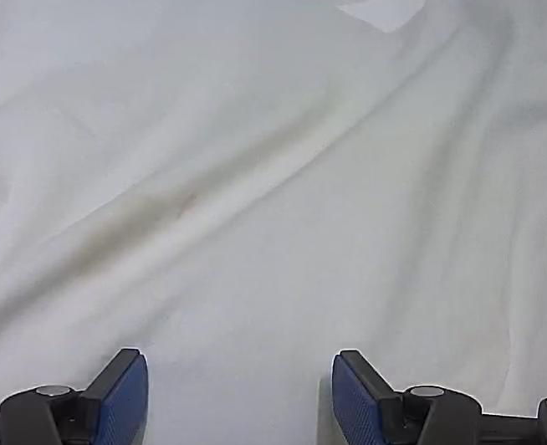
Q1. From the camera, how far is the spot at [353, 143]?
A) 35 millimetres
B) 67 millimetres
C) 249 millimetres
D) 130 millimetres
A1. C)

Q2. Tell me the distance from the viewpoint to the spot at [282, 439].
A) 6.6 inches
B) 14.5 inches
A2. A)

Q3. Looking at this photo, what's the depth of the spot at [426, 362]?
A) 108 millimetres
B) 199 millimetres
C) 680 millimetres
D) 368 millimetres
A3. B)

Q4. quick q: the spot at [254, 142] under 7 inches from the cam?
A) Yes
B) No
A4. B)

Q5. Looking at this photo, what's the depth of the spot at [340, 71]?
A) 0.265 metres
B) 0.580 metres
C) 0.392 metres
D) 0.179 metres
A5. A)

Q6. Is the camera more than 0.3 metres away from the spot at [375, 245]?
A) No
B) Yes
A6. A)

